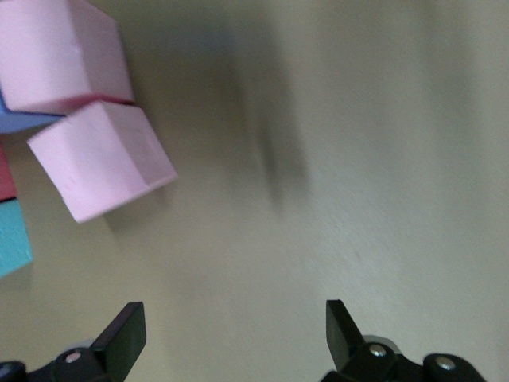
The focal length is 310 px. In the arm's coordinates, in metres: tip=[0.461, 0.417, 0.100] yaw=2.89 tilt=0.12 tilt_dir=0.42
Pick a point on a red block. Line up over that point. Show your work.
Red block: at (8, 190)
Going straight down, the gripper lands at: (253, 239)
Error right in the image ≈ -0.214 m
Error up in the image ≈ 0.043 m
Image right, in the arm's axes = (cos(yaw), sin(yaw)) = (cos(2.89), sin(2.89)) = (-0.969, 0.249)
Image up, in the arm's axes = (-sin(yaw), cos(yaw)) = (-0.249, -0.969)
Move = error right × image right + error up × image up = -0.214 × (-0.969, 0.249) + 0.043 × (-0.249, -0.969) = (0.197, -0.095) m
Goal = tip + move = (0.461, 0.417) + (0.197, -0.095) = (0.658, 0.322) m
Length of the move = √(0.197² + (-0.095)²) = 0.219 m
Already lined up (within 0.02 m)? 0.219 ≥ 0.02, so no
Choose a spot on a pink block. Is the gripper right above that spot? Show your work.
Pink block: at (103, 157)
Going straight down, the gripper lands at: (253, 239)
Error right in the image ≈ -0.089 m
Error up in the image ≈ 0.076 m
Image right, in the arm's axes = (cos(yaw), sin(yaw)) = (cos(2.89), sin(2.89)) = (-0.969, 0.249)
Image up, in the arm's axes = (-sin(yaw), cos(yaw)) = (-0.249, -0.969)
Move = error right × image right + error up × image up = -0.089 × (-0.969, 0.249) + 0.076 × (-0.249, -0.969) = (0.067, -0.096) m
Goal = tip + move = (0.461, 0.417) + (0.067, -0.096) = (0.528, 0.321) m
Length of the move = √(0.067² + (-0.096)²) = 0.117 m
Lined up (within 0.02 m)? 0.117 ≥ 0.02, so no
